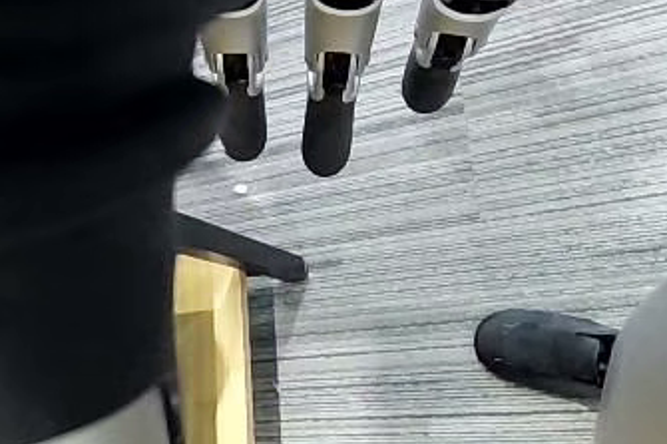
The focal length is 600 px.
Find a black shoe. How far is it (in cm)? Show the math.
Pixel: (554, 353)
Edges: (534, 389), (551, 311)
Apparent span = √((551 - 534)² + (389 - 311)²) = 80 px
Actual span ≈ 6.8 cm
Distance from the camera = focal length · actual span / apparent span = 600 · 6.8 / 80 = 51.0 cm
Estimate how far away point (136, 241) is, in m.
0.055
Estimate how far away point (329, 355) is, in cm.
59.9
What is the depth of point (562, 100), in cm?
56.1
